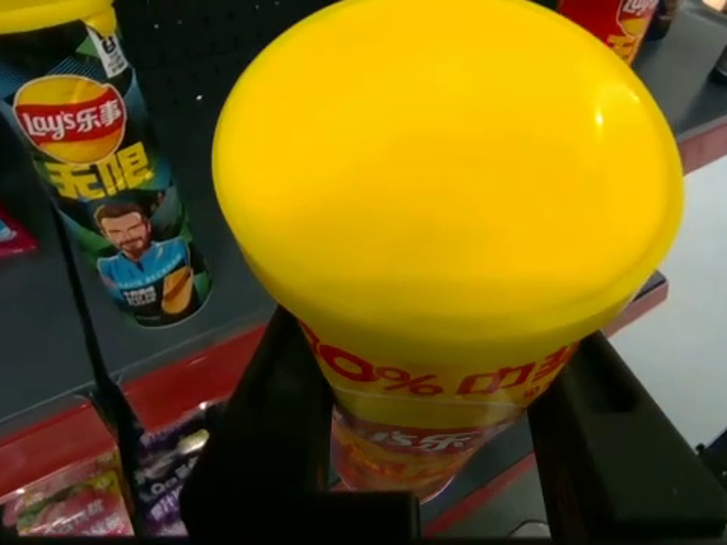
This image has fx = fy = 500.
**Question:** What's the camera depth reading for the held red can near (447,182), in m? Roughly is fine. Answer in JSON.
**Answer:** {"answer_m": 0.06}

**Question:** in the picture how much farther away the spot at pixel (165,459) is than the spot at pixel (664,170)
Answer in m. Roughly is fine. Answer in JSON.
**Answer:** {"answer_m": 0.61}

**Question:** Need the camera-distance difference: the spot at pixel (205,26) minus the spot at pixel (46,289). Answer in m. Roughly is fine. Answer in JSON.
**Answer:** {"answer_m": 0.13}

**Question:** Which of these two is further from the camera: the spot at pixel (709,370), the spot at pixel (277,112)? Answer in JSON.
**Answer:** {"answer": "spot at pixel (709,370)"}

